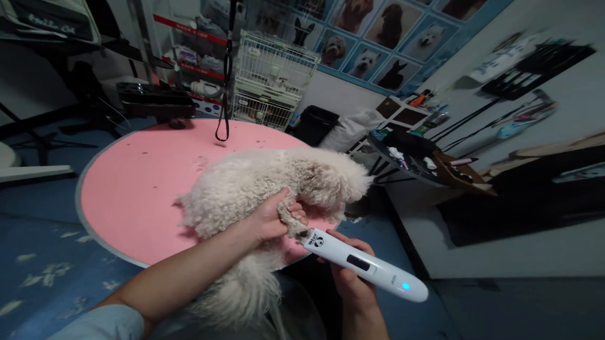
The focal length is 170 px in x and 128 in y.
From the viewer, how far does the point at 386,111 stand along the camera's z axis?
1901mm

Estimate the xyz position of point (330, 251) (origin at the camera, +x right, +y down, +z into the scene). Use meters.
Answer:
(0.041, 0.161, 0.250)

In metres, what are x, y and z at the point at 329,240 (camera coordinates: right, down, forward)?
(0.040, 0.146, 0.261)

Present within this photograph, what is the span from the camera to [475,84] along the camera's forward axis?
4.967 ft

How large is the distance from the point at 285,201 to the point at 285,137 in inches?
22.08

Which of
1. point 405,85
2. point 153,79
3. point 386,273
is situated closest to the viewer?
point 386,273

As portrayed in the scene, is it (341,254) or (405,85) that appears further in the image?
(405,85)

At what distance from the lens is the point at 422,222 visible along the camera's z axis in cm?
149.2

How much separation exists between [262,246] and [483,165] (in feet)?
5.23

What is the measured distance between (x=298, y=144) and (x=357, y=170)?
0.41m

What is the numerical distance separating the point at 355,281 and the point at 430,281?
1.85 meters

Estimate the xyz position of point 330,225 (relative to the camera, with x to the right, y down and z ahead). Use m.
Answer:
(0.075, 0.208, 0.475)

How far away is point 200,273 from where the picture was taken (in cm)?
21.9

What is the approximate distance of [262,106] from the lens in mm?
1759

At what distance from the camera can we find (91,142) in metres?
1.27

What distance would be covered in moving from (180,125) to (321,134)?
165.9 centimetres

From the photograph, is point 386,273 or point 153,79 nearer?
point 386,273

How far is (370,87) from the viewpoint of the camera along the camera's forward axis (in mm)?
1914

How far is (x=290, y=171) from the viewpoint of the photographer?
0.39m

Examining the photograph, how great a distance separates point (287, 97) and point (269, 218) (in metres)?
1.71

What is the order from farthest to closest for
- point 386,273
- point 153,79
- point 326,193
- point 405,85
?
1. point 405,85
2. point 153,79
3. point 326,193
4. point 386,273

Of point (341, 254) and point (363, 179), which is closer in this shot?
point (341, 254)

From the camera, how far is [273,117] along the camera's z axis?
204.2cm
